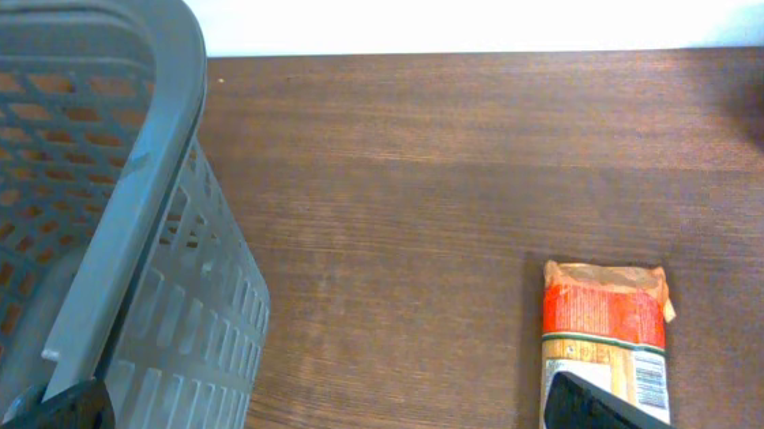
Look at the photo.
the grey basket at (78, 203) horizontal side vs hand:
left
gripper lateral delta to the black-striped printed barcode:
right: 9.0 inches
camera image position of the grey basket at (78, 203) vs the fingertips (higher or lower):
higher
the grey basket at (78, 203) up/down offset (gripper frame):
down: 2.6 inches
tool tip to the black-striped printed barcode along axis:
6.9 inches
